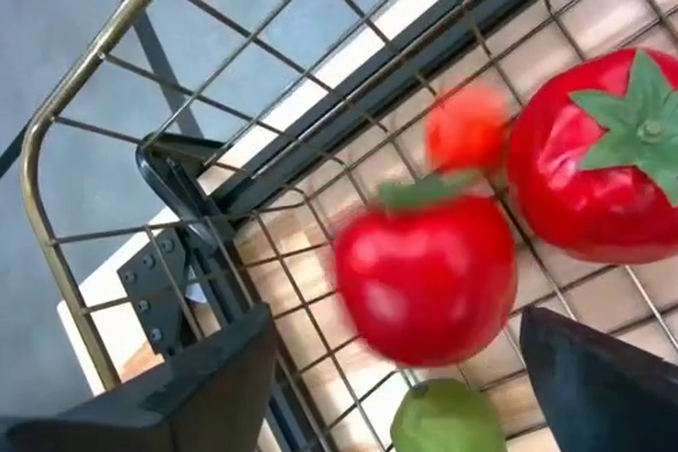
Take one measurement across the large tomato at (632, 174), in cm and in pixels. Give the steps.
Actual size: about 6.3 cm
Endpoints: (601, 57), (655, 260)
Size in the image = sqrt((655 - 601)^2 + (260 - 57)^2) = 210 px
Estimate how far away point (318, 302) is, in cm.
24.2
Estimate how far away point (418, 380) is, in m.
0.22
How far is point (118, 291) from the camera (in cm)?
30.8
